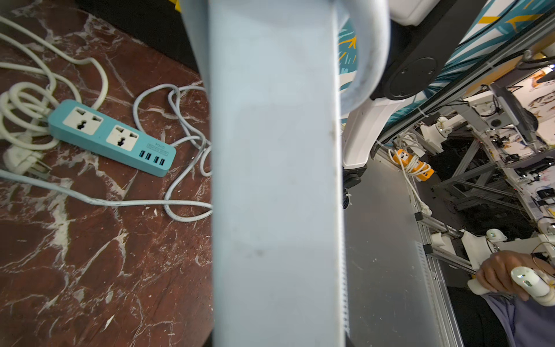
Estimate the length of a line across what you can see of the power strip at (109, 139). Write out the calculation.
True size ≈ 5.7 cm
Edge pixels: (103, 155), (118, 121)
Size in pixels = √((118 - 103)² + (155 - 121)²) = 37 px
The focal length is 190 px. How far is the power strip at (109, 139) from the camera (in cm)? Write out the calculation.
Depth = focal length · true size / size in pixels = 190 · 5.7 / 37 = 29.3 cm
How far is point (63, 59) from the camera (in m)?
0.363
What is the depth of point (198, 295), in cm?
31.4
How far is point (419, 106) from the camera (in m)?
0.678
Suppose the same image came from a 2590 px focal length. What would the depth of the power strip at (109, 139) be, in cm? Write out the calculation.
Depth = focal length · true size / size in pixels = 2590 · 5.7 / 37 = 399.0 cm
